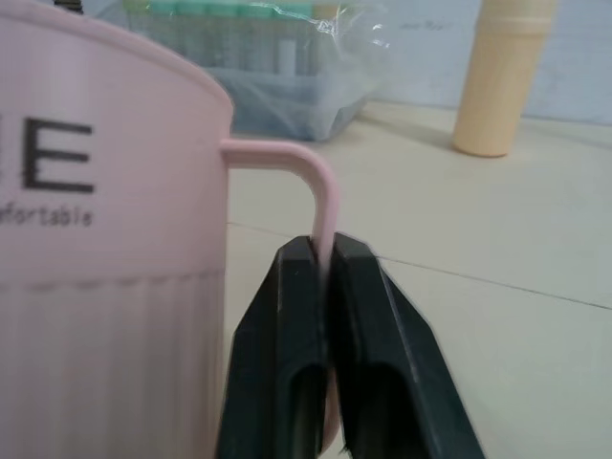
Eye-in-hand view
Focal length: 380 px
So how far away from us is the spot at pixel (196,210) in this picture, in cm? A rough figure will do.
8 centimetres
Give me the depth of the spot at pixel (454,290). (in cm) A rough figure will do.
19 centimetres
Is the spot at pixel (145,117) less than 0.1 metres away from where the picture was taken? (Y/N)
Y
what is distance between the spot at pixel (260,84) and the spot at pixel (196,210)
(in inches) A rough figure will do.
14 inches
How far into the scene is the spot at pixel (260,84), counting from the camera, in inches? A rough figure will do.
16 inches
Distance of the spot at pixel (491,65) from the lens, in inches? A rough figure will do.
13 inches
